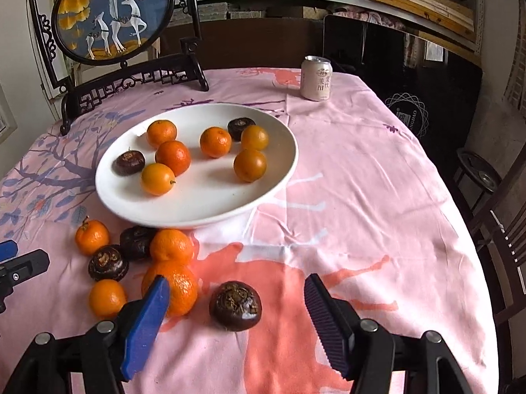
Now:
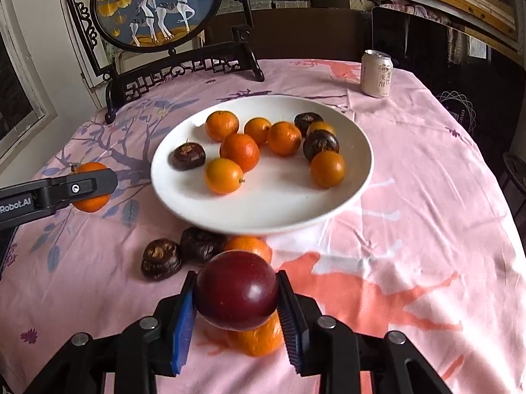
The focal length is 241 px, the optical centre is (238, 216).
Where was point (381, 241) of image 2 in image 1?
[305, 231]
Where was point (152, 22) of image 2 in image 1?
[107, 35]
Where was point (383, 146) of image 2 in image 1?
[314, 145]
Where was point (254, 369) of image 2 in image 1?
[182, 350]
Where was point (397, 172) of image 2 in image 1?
[326, 167]
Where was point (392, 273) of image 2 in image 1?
[314, 259]
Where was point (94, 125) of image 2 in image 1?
[50, 137]
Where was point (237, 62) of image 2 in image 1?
[184, 73]
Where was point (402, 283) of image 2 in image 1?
[326, 267]
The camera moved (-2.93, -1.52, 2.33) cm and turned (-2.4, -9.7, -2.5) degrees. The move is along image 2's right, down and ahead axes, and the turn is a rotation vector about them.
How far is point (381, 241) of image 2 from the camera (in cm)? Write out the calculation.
In image 1: (305, 231)
Lens distortion: too large to triangulate
Depth ≈ 19.5 cm
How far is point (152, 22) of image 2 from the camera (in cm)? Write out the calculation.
In image 1: (107, 35)
Lens distortion: too large to triangulate
Depth ≈ 39.1 cm
